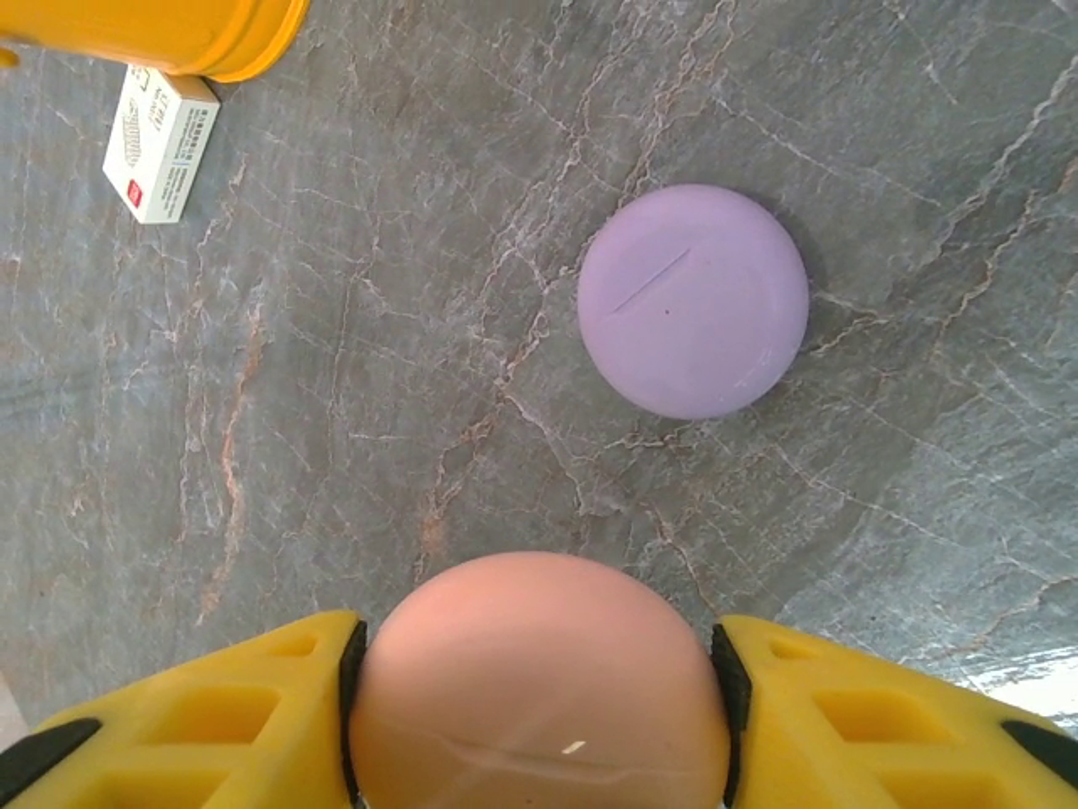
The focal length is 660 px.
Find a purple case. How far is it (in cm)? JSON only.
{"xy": [691, 300], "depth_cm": 13.2}
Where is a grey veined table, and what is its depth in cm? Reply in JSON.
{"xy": [304, 439], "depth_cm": 24.4}
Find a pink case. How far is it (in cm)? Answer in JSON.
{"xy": [541, 675], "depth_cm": 7.3}
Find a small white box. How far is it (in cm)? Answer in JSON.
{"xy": [164, 144], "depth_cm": 22.4}
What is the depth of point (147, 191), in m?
0.24
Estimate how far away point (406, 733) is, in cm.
7.3
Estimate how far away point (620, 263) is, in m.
0.14
